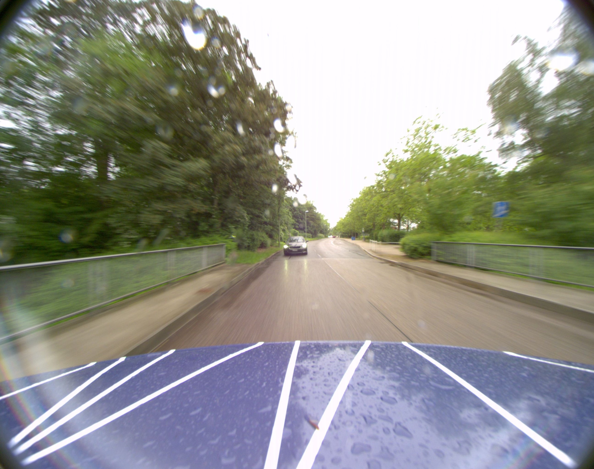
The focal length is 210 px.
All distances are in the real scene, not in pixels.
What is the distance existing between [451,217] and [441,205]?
1.10 meters

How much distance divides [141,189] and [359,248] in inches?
1060

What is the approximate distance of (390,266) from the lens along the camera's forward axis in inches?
452

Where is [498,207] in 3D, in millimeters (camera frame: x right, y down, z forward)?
(11489, -1702, 11974)

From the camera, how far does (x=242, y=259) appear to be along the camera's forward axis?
463 inches

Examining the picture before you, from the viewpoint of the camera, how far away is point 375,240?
4109 cm

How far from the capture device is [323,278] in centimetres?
874

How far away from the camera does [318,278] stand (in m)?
8.77

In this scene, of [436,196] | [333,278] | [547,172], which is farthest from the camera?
[547,172]

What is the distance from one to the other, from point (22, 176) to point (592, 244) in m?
26.7

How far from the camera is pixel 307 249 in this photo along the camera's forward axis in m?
17.6

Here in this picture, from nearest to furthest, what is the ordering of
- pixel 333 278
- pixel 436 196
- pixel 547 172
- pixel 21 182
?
1. pixel 333 278
2. pixel 436 196
3. pixel 21 182
4. pixel 547 172

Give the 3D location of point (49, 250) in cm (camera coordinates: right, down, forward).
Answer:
(-1243, 68, 1043)

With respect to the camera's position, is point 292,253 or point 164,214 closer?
point 164,214

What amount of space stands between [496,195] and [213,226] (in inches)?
673

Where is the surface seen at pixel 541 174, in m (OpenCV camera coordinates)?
(14.96, -3.85, 12.84)

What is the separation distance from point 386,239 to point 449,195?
77.3 ft

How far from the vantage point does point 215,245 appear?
10.4 m

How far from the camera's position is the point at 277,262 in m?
13.0

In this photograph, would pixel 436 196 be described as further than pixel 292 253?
No

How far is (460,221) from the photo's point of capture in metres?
9.08

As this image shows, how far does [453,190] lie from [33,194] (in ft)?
69.3

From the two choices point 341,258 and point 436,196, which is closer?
point 436,196
